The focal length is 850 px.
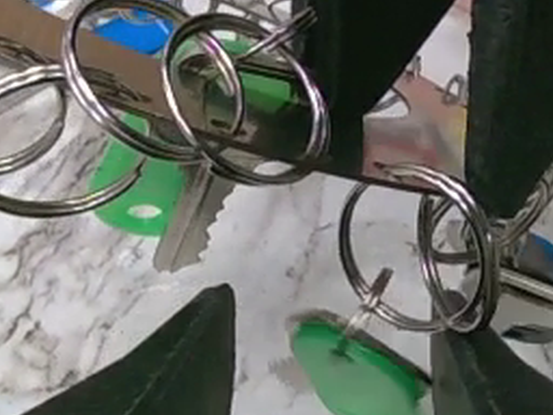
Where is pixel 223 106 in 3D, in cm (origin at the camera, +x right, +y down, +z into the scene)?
(-0.7, -1.4, 11.6)

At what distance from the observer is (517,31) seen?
10.0 centimetres

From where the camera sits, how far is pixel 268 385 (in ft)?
0.860

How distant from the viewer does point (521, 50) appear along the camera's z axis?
0.331 ft

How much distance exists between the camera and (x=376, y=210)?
293 millimetres

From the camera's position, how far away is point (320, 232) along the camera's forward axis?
0.291m

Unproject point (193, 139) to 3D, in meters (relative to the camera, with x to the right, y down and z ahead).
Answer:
(-0.010, -0.009, 0.111)

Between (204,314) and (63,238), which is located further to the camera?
(63,238)

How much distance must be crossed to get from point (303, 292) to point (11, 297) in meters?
0.098

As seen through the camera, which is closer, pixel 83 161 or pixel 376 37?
pixel 376 37

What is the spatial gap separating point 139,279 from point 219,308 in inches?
6.08

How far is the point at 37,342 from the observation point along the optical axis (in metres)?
0.282

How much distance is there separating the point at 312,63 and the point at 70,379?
178mm

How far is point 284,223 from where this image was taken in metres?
0.295

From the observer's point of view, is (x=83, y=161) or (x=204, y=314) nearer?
(x=204, y=314)

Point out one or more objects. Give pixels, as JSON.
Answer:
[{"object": "hanging keys", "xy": [359, 377]}]

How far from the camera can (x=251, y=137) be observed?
116 millimetres
